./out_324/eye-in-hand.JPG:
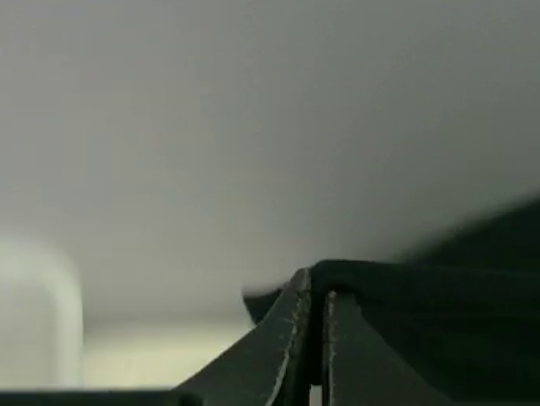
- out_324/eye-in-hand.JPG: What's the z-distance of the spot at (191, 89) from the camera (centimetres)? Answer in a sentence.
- The depth of the spot at (191, 89) is 31.9 cm.
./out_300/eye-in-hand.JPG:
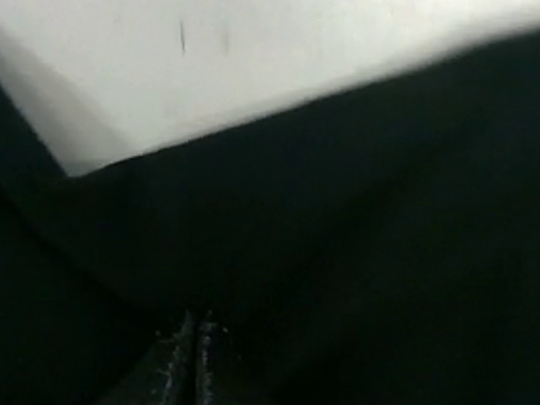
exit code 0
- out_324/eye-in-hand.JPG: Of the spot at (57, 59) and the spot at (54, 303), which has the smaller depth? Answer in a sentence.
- Depth-wise, of the spot at (57, 59) and the spot at (54, 303), the nearer is the spot at (57, 59).
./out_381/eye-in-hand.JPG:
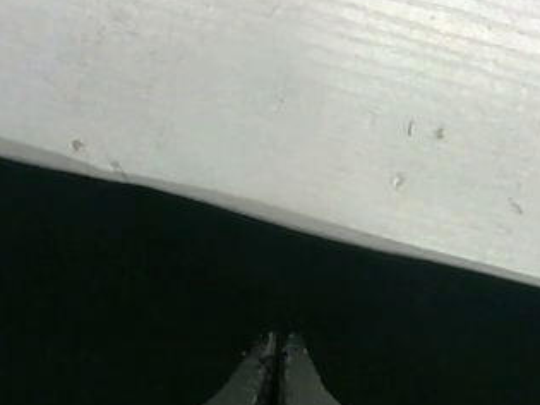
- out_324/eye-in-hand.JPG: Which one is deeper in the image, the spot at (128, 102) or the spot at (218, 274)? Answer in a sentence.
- Of the spot at (218, 274) and the spot at (128, 102), the one sitting further away is the spot at (218, 274).
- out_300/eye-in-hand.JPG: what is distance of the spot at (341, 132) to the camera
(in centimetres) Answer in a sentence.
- Looking through the camera, the spot at (341, 132) is about 13.9 cm away.
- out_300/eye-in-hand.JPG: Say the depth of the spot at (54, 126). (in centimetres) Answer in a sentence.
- The estimated depth of the spot at (54, 126) from the camera is 14.2 cm.
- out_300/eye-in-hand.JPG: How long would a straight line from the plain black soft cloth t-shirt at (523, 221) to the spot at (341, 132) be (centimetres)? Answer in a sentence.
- Going straight from the plain black soft cloth t-shirt at (523, 221) to the spot at (341, 132) covers 3.8 cm.
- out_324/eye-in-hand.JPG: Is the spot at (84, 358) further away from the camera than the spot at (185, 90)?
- Yes
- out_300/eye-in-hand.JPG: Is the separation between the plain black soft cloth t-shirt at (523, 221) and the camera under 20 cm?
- Yes
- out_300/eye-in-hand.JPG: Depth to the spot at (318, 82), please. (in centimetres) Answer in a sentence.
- The range from the camera to the spot at (318, 82) is 14.3 cm.
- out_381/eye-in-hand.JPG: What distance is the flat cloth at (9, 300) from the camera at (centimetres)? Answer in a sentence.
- The flat cloth at (9, 300) lies at roughly 18.6 cm from the camera.
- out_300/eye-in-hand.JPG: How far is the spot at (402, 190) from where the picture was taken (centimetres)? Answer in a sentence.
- In camera coordinates, the spot at (402, 190) has a depth of 13.8 cm.
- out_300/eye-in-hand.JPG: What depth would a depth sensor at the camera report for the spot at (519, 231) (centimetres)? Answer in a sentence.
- Relative to the camera, the spot at (519, 231) sits at a depth of 14.1 cm.
